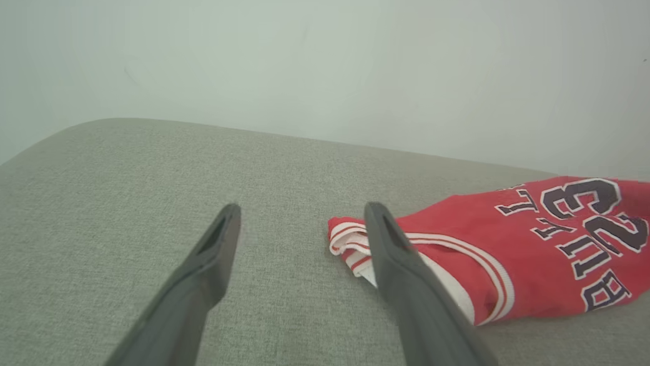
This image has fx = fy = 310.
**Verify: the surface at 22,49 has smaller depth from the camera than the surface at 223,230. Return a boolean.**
False

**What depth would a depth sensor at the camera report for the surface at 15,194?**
24.3 cm.

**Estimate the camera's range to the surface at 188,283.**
7.2 cm.

